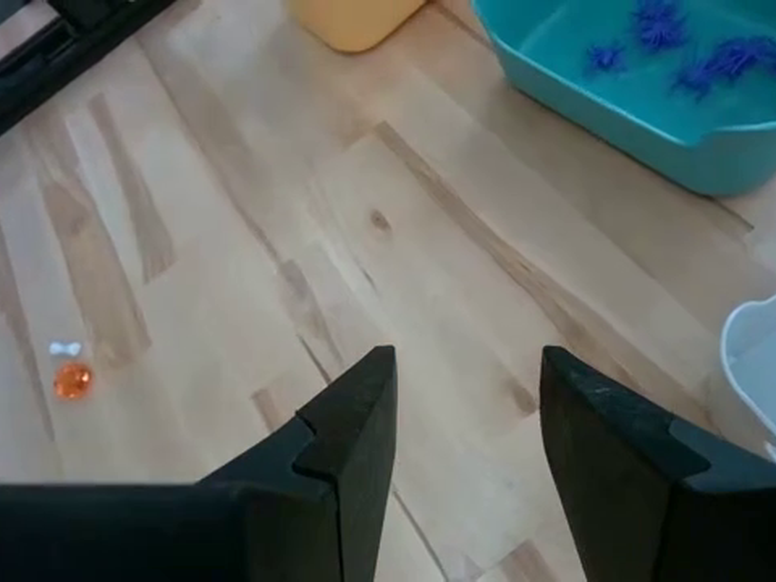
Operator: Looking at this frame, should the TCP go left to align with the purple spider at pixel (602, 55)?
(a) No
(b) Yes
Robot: a
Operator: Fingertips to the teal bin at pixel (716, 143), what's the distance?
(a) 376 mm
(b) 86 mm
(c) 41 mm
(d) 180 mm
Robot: d
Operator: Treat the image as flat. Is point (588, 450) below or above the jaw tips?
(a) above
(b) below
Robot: b
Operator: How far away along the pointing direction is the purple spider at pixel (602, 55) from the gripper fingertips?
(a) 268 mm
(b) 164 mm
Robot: a
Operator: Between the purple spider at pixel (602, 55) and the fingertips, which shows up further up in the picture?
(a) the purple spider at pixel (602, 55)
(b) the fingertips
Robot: a
